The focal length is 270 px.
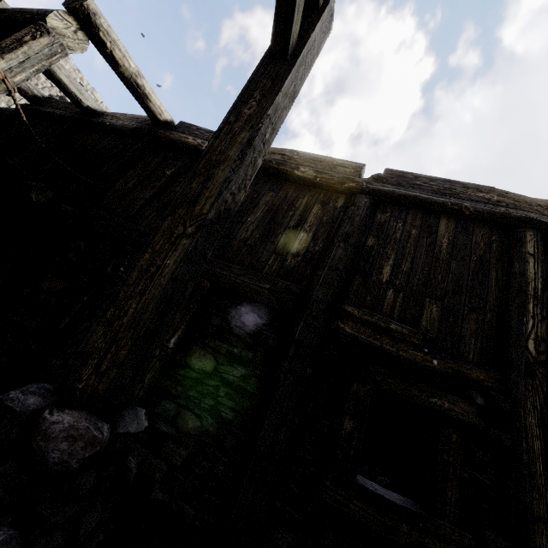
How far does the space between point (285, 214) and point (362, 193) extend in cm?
137

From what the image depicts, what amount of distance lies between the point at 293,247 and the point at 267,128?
2.36m

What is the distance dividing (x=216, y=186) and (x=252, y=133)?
0.48 meters

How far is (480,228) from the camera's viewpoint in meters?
4.13

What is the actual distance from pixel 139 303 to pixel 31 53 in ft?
15.3

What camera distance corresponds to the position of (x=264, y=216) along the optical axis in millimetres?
4695

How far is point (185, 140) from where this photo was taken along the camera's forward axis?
19.0 feet

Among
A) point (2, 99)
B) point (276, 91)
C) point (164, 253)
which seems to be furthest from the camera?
point (2, 99)

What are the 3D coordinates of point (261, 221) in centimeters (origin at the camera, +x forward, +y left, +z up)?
(464, 21, 89)

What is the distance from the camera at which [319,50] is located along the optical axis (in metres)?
2.48

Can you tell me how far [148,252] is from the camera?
164 cm

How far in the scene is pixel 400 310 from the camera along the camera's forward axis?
142 inches

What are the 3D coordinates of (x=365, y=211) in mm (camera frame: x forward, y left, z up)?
(4414, -1469, 1000)

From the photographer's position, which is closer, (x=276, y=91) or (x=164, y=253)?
(x=164, y=253)

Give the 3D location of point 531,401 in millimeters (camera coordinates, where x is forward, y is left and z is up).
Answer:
(2871, -2696, -1332)

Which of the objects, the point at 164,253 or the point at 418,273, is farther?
the point at 418,273

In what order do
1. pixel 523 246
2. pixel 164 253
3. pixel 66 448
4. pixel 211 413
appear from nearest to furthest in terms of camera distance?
pixel 66 448, pixel 164 253, pixel 211 413, pixel 523 246

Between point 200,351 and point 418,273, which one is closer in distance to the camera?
point 200,351

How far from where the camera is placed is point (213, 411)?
3.19 meters

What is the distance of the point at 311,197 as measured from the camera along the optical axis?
4848 millimetres

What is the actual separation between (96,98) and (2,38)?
15.1 m

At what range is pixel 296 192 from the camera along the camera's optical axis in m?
4.95

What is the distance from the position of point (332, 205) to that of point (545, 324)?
10.5 feet
